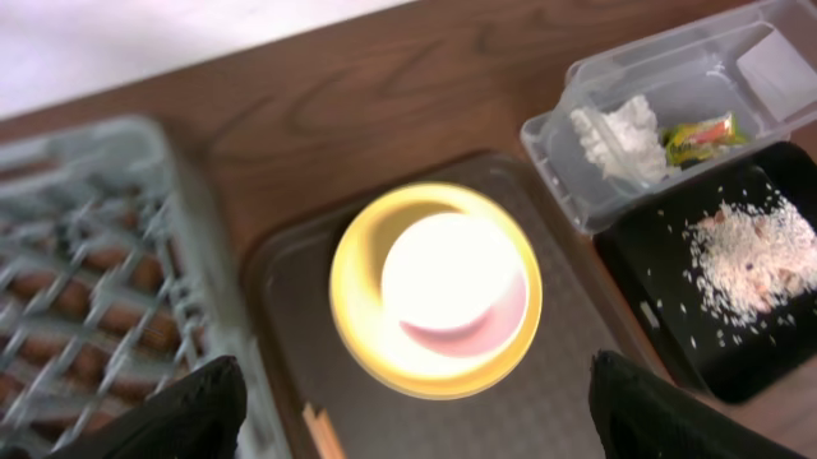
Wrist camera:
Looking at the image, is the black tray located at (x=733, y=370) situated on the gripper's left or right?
Right

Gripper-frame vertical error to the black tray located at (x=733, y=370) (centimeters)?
Down by 22.0 cm

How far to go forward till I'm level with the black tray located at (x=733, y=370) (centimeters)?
22.3 cm

